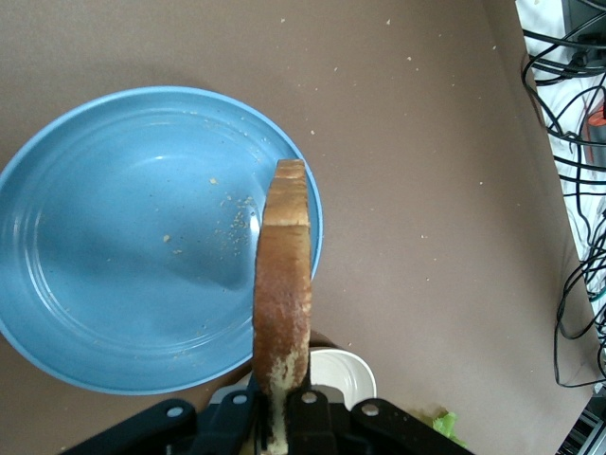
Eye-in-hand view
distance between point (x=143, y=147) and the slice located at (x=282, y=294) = 16.2 centimeters
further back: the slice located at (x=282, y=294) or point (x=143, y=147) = point (x=143, y=147)
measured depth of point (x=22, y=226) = 18.4 centimeters
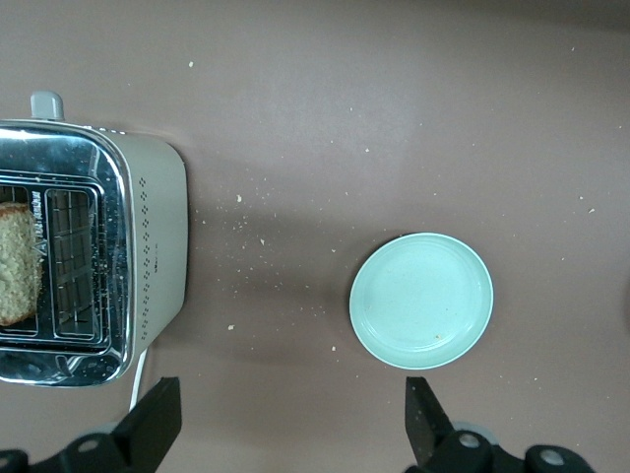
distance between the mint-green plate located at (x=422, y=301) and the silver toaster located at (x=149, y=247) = 36.4 centimeters
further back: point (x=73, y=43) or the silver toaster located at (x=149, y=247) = point (x=73, y=43)
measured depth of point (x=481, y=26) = 47.5 centimeters
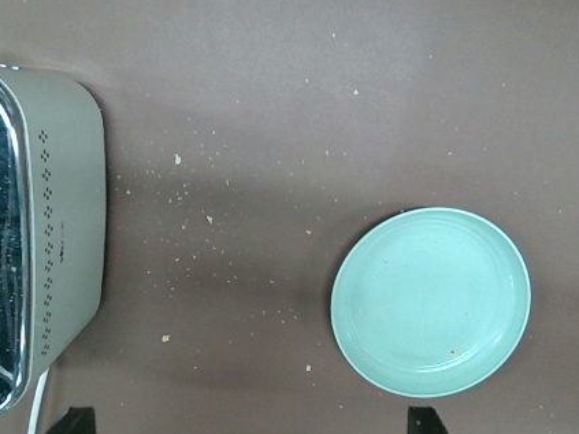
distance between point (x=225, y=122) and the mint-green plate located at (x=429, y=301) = 27.1 centimeters
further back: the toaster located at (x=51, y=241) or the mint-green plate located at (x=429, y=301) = the mint-green plate
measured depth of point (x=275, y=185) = 51.9 centimeters
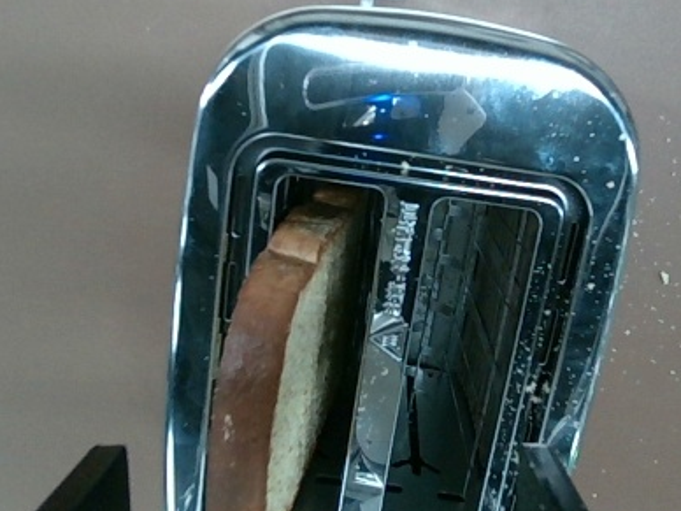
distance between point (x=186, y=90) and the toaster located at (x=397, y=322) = 22.6 centimeters
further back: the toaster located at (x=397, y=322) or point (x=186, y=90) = point (x=186, y=90)
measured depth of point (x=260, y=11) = 37.7 centimeters
